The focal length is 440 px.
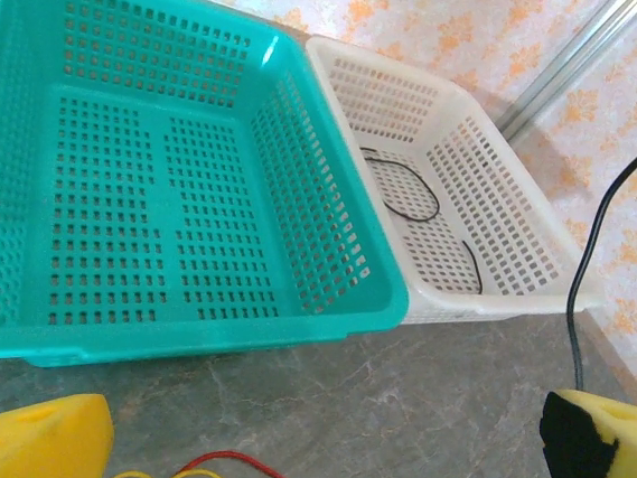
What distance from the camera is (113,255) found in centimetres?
33.3

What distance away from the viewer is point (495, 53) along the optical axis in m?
0.610

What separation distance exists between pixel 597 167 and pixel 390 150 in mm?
299

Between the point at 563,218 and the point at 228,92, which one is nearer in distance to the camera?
the point at 228,92

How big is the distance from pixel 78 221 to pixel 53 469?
302mm

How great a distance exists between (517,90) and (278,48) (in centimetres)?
41.6

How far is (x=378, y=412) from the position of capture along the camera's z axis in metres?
0.359

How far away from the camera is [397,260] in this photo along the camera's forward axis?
0.319 metres

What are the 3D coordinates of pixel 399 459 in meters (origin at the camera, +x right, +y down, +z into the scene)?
(0.063, 0.174, 0.340)

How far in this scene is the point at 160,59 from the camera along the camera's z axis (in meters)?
0.436

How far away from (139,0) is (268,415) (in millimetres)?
373

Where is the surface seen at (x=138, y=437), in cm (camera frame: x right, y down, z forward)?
(-11.3, 12.4, 27.0)

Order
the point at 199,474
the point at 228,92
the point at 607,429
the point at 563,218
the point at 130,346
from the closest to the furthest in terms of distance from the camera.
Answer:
1. the point at 607,429
2. the point at 130,346
3. the point at 199,474
4. the point at 228,92
5. the point at 563,218

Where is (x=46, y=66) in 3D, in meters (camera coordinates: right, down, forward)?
(-0.242, -0.153, 0.392)

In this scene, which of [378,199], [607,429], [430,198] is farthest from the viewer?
[430,198]

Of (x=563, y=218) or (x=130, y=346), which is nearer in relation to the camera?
(x=130, y=346)

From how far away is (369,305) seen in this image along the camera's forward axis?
308 millimetres

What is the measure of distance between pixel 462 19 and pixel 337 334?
0.471 meters

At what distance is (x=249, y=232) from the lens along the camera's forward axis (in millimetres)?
410

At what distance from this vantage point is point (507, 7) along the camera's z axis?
0.555 metres

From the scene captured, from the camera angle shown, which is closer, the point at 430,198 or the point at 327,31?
the point at 327,31

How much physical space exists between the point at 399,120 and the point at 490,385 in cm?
35.7

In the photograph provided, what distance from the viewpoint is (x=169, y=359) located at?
0.308m
